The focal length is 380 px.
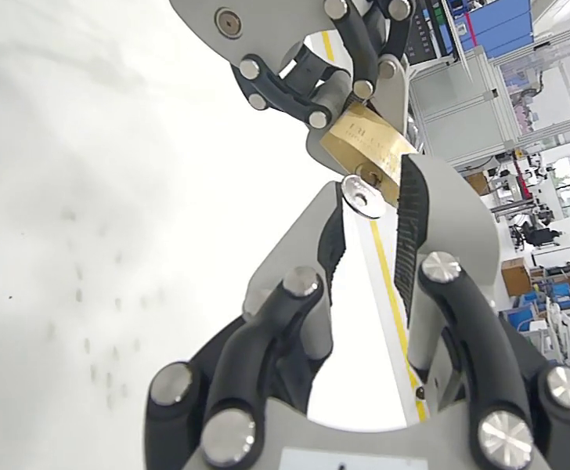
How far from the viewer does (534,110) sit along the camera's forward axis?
274.6 cm

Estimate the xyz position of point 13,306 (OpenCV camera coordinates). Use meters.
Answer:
(-0.147, 0.039, 0.229)

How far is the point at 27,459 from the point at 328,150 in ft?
0.738

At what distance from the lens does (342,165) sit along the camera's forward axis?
0.554ft

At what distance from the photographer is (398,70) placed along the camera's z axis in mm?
144

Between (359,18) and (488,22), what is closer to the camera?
(359,18)

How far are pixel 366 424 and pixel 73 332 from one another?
34.6 centimetres

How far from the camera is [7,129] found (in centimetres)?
23.9

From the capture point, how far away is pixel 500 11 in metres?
5.206

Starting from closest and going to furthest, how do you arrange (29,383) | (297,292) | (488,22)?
1. (297,292)
2. (29,383)
3. (488,22)

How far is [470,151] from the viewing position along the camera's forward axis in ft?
9.035

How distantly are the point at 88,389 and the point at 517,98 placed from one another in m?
3.510

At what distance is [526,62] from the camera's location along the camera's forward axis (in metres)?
2.604

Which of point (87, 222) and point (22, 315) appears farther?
point (87, 222)

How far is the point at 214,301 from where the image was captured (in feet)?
1.077

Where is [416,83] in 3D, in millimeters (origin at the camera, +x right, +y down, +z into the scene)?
(1134, -1297, 2932)

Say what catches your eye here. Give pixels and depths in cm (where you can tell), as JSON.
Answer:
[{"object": "small silver key", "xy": [366, 196]}, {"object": "padlock", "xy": [366, 146], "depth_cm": 15.5}]

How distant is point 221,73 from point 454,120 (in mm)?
2920
